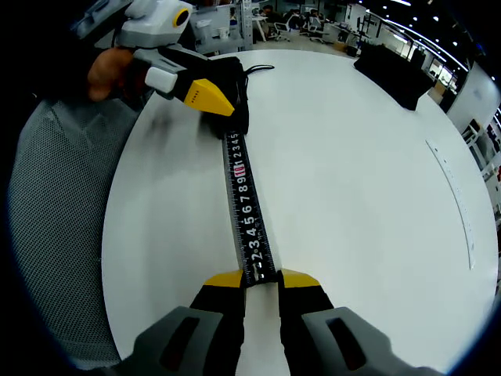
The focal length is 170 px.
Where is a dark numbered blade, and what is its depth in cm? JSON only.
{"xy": [249, 231], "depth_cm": 12.6}
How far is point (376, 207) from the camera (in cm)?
14.4
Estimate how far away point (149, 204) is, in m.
0.156
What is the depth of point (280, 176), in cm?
16.5
